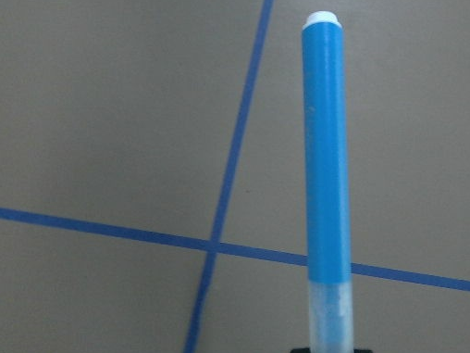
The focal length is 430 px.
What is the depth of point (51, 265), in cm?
39.2
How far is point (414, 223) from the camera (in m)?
0.43
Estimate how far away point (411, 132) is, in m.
0.45
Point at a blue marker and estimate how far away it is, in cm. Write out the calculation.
Position in the image: (327, 209)
Edges: (307, 188), (347, 187)
Apparent size = sqrt((347 - 307)^2 + (188 - 187)^2) = 40 px
Real size ≈ 1.4 cm
Depth = focal length * real size / apparent size = 430 * 1.4 / 40 = 15.1 cm
